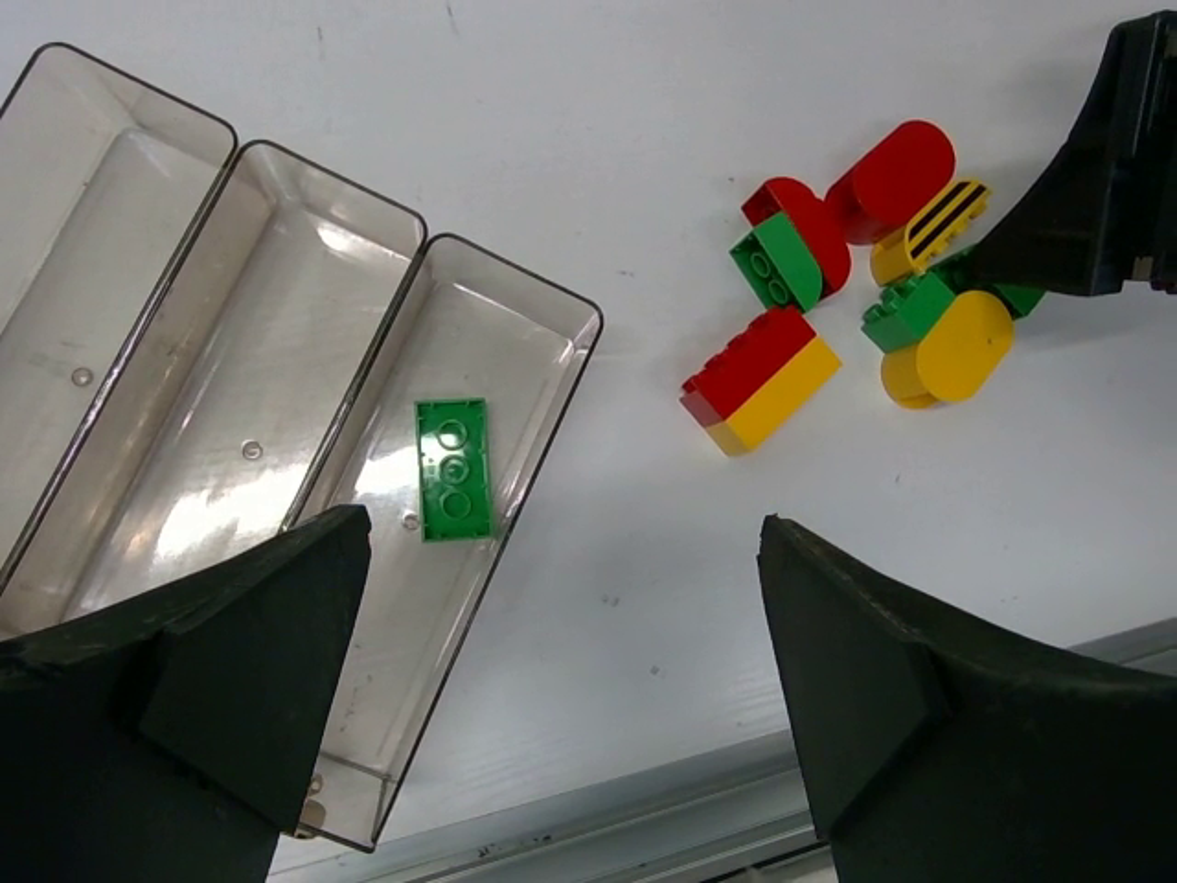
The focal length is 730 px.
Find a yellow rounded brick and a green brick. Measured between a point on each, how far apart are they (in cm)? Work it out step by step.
Yellow rounded brick: pixel (966, 344), depth ≈ 35.5 cm
Green brick: pixel (451, 427), depth ≈ 32.7 cm
Difference across the image ≈ 25.2 cm
Depth difference = 35.5 - 32.7 = 2.8 cm
Distance = sqrt(difference across the image^2 + depth difference^2) = sqrt(25.2^2 + 2.8^2) = 25.4 cm
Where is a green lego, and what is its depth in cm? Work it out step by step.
Position in the image: (775, 258)
Edges: (755, 229), (808, 308)
Apparent span = sqrt((808 - 755)^2 + (308 - 229)^2) = 95 px
True span ≈ 4.5 cm
Depth = focal length * true span / apparent span = 730 * 4.5 / 95 = 34.6 cm
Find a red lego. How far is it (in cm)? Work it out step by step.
Position in the image: (909, 166)
Edges: (865, 154), (918, 211)
Apparent span = sqrt((918 - 865)^2 + (211 - 154)^2) = 78 px
True span ≈ 3.8 cm
Depth = focal length * true span / apparent span = 730 * 3.8 / 78 = 35.6 cm
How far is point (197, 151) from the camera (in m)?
0.317
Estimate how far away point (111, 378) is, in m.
0.259
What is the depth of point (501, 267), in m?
0.296
